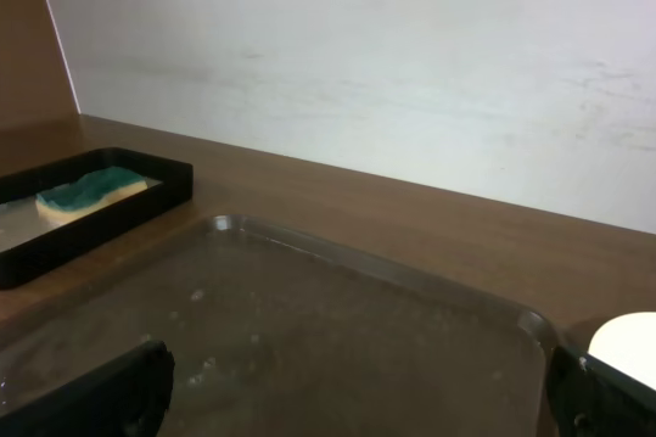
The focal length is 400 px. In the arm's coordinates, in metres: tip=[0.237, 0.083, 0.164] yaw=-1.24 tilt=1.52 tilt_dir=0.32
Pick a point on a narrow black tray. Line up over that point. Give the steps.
Narrow black tray: at (5, 268)
Going straight down, the gripper lands: below the picture
Error right in the picture ≈ -0.323 m
Error up in the picture ≈ 0.233 m
Picture right, in the arm's axes = (cos(yaw), sin(yaw)) = (cos(-1.24), sin(-1.24)) = (0.325, -0.946)
Picture up, in the arm's axes = (-sin(yaw), cos(yaw)) = (0.946, 0.325)
Move = error right * picture right + error up * picture up = -0.323 * (0.325, -0.946) + 0.233 * (0.946, 0.325) = (0.115, 0.381) m
Goal = tip + move = (0.237, 0.083) + (0.115, 0.381) = (0.352, 0.464) m
Distance to move = sqrt(0.115^2 + 0.381^2) = 0.398 m
Lined up to begin with (within 0.02 m)? 0.398 >= 0.02, so no
